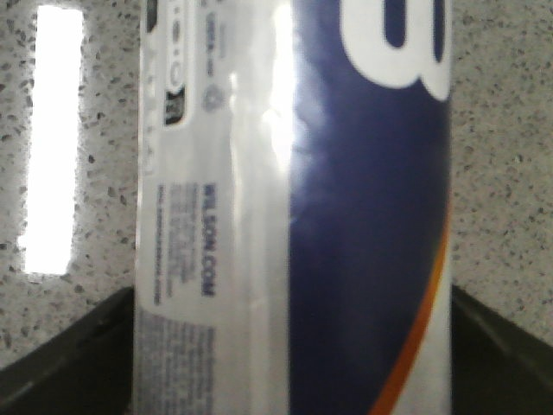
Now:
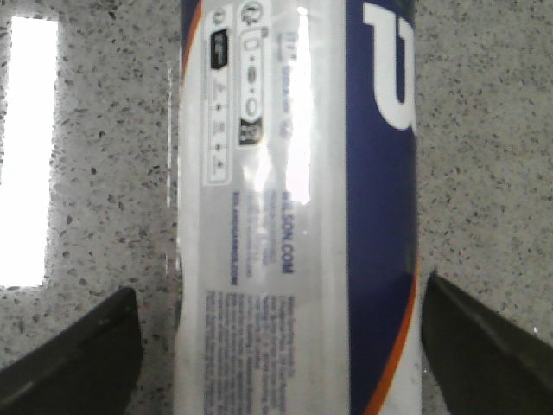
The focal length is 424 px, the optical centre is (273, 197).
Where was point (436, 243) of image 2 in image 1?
[494, 245]
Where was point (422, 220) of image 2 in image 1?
[477, 217]
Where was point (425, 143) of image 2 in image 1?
[482, 125]
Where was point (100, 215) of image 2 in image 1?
[99, 211]
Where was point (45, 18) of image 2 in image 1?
out of view
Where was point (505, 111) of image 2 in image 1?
out of view
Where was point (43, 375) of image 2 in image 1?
on the gripper
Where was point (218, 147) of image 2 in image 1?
moved
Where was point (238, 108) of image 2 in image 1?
moved
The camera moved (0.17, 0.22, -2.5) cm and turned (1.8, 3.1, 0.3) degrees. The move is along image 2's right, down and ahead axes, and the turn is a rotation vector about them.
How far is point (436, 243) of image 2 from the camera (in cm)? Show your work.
Match in image 1: (494, 245)
Lens distortion: small
Corrected for the turn = (494, 245) rotated by (-1.8, -3.1, -0.3) degrees = (467, 256)
Shift in x = 467 - 436 = 31 px
Pixels from centre = 467 - 273 = 194 px
Depth = (focal length * move right - pixels from centre * move ahead) / shift = (424 * 0.17 - 194 * (-2.5)) / 31 = (72.08 - (-485)) / 31 = 557.08 / 31 = 18.0 cm
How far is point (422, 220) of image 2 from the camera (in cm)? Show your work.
Match in image 1: (477, 217)
Lens distortion: small
Corrected for the turn = (477, 217) rotated by (-1.8, -3.1, -0.3) degrees = (450, 229)
Shift in x = 450 - 422 = 28 px
Pixels from centre = 450 - 273 = 177 px
Depth = (focal length * move right - pixels from centre * move ahead) / shift = (424 * 0.17 - 177 * (-2.5)) / 28 = (72.08 - (-442.5)) / 28 = 514.58 / 28 = 18.4 cm
